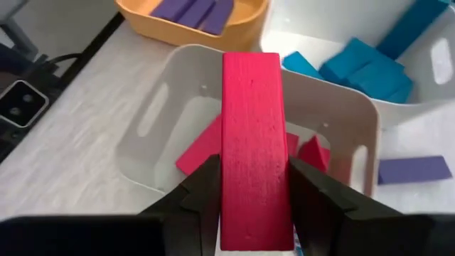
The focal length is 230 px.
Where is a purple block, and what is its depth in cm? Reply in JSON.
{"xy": [419, 169], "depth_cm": 23.9}
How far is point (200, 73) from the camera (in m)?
0.258
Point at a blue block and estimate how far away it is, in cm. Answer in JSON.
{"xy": [419, 20], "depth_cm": 26.0}
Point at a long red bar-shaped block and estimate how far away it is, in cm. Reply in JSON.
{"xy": [257, 221], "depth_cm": 8.7}
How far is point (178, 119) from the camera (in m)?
0.271
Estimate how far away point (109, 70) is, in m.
0.302
